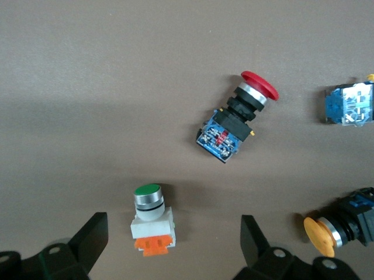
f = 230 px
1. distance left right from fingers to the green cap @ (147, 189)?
Left 2.9 cm
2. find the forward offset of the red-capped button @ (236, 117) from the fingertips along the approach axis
3.4 cm
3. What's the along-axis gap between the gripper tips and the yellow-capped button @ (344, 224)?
4.0 cm
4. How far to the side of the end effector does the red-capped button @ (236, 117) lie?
Right 5.1 cm
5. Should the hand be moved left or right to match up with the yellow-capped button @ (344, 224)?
Right
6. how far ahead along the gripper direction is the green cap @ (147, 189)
5.5 cm
